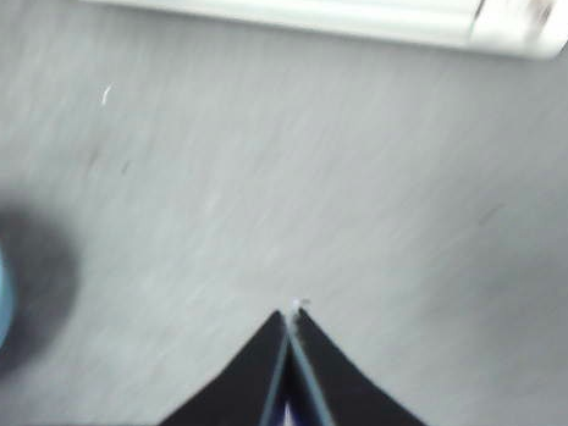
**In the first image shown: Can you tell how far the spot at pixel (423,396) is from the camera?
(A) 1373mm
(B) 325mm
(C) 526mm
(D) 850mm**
(B) 325mm

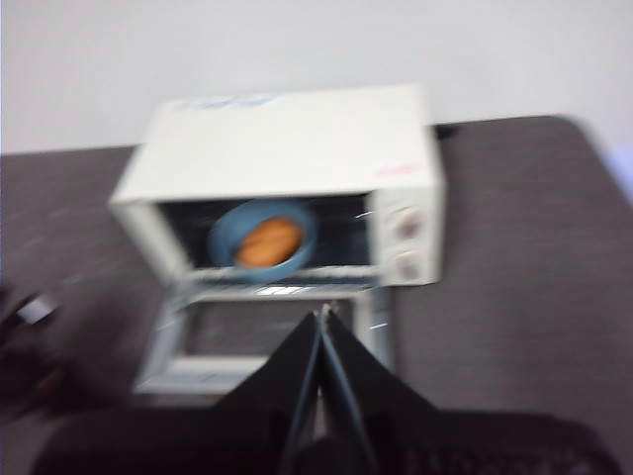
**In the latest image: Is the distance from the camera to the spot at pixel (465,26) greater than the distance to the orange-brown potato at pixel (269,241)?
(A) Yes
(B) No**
(A) Yes

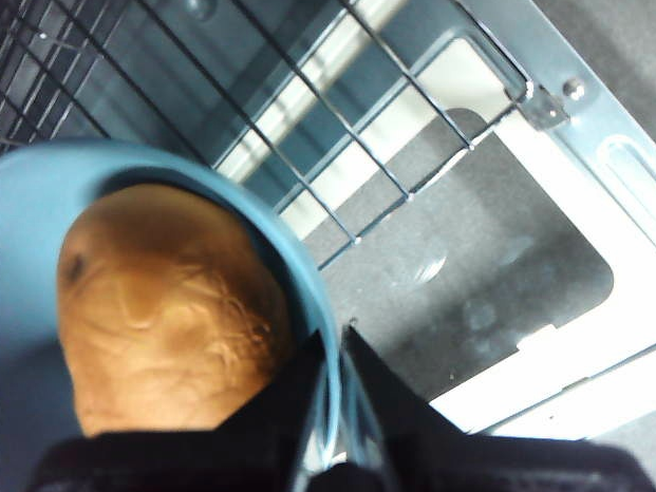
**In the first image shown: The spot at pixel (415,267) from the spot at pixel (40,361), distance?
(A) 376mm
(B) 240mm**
(B) 240mm

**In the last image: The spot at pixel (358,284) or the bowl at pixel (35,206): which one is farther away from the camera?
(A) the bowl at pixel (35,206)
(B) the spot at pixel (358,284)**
(B) the spot at pixel (358,284)

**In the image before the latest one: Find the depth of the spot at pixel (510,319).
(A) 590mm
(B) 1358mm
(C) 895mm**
(A) 590mm

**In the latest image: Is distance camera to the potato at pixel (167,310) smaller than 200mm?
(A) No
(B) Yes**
(B) Yes

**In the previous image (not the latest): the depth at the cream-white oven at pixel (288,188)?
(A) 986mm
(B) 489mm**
(B) 489mm

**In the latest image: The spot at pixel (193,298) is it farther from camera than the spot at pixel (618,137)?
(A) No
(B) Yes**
(A) No

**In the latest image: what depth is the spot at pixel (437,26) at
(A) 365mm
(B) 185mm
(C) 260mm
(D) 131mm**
(B) 185mm

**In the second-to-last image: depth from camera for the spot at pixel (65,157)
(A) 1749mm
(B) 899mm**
(B) 899mm

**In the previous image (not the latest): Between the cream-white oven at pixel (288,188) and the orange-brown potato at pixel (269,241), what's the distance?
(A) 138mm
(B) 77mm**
(B) 77mm

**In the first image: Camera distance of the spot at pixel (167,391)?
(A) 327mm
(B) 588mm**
(A) 327mm

